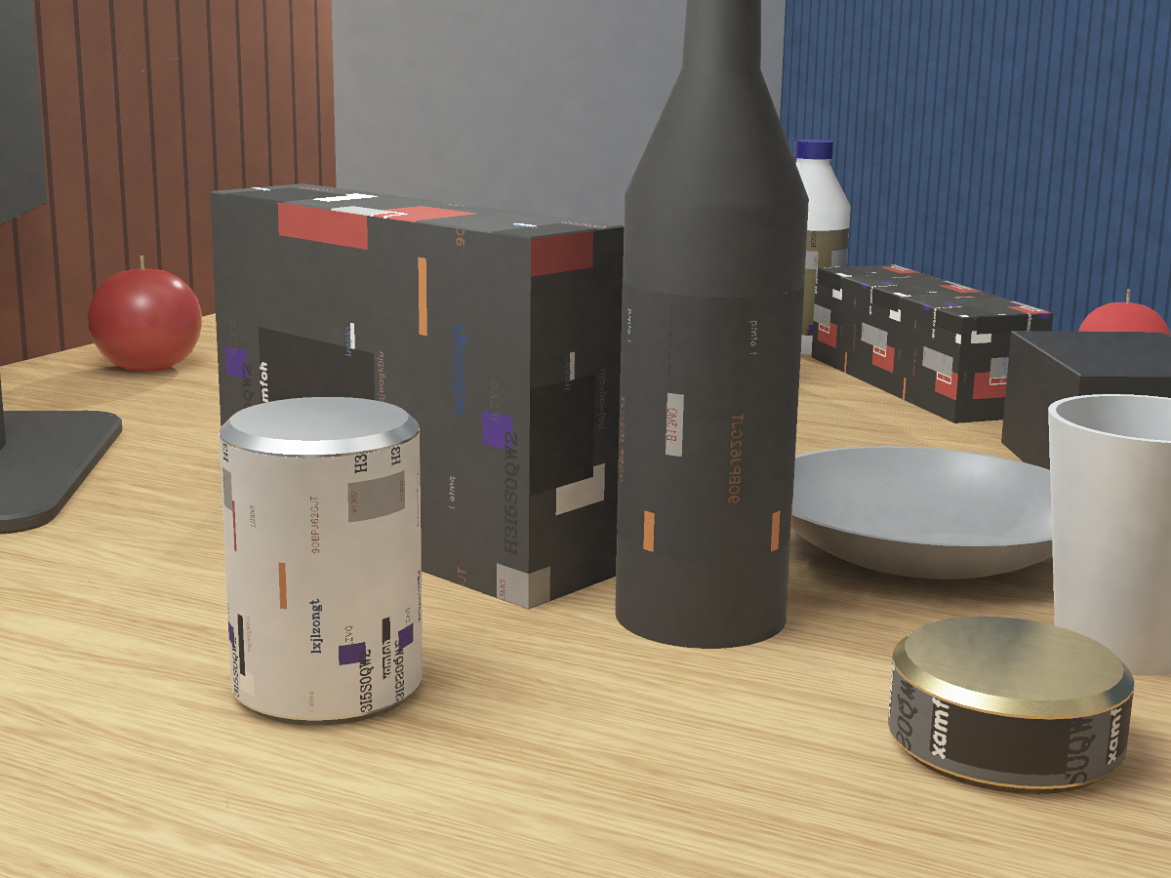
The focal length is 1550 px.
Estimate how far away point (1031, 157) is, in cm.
385.0
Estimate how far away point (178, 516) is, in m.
0.815
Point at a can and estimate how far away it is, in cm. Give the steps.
Pixel: (1010, 704)
Edges: (890, 690), (1129, 719)
Apparent size = √((1129 - 890)² + (719 - 690)²) = 241 px
Physical size ≈ 8.2 cm
Distance = focal length · physical size / apparent size = 1550 · 8.2 / 241 = 52.7 cm
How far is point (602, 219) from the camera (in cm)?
441.7
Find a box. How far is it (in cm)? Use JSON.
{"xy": [449, 354], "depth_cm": 69.8}
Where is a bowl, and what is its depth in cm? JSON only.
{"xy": [923, 510], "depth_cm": 82.5}
